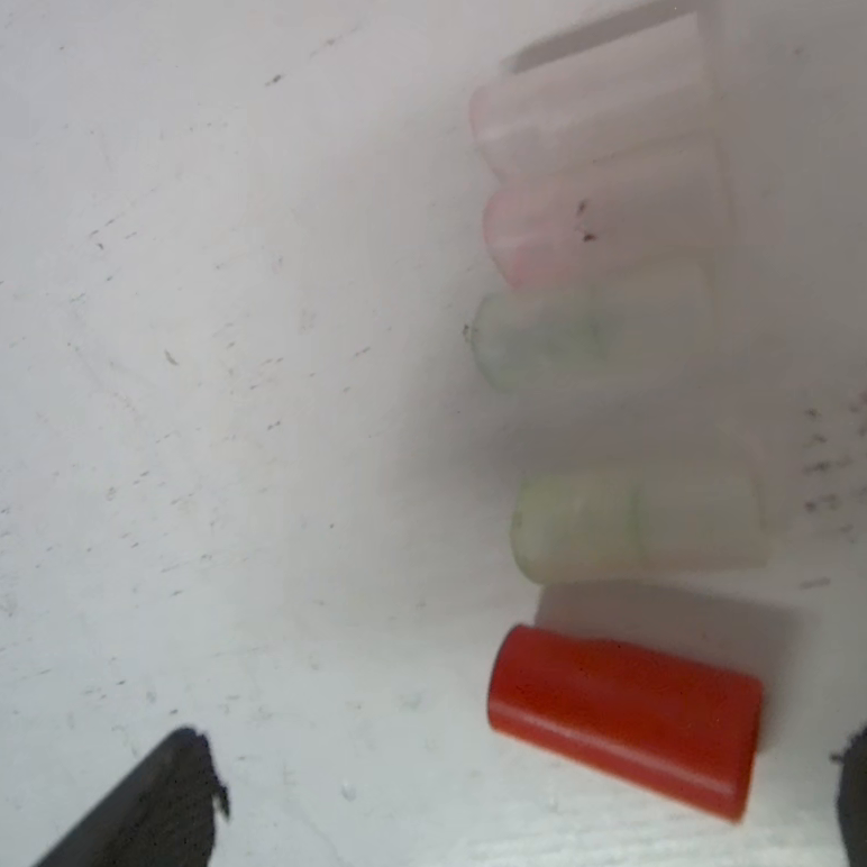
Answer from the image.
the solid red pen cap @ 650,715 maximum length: 4.0 centimeters
